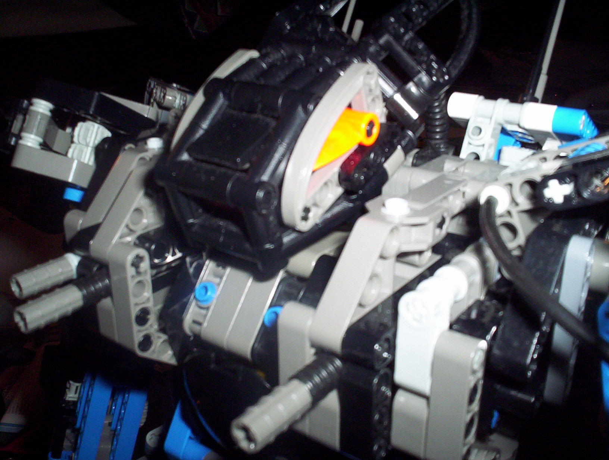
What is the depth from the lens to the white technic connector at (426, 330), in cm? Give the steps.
Edges: (445, 265), (401, 386)
Real span parallel to the image plane ≈ 2.7 cm
Apparent span = √((445 - 401)² + (386 - 265)²) = 129 px
Focal length ≈ 670 px
Depth = focal length · real span / apparent span = 670 · 2.7 / 129 = 14.0 cm
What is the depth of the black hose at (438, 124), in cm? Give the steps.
Edges: (440, 95), (447, 153)
Real span parallel to the image plane ≈ 1.9 cm
Apparent span = √((447 - 440)² + (153 - 95)²) = 58 px
Depth = focal length · real span / apparent span = 670 · 1.9 / 58 = 21.9 cm
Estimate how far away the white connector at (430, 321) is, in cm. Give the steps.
Edges: (445, 265), (400, 386)
Real span parallel to the image plane ≈ 2.7 cm
Apparent span = √((445 - 400)² + (386 - 265)²) = 129 px
Depth = focal length · real span / apparent span = 670 · 2.7 / 129 = 14.0 cm
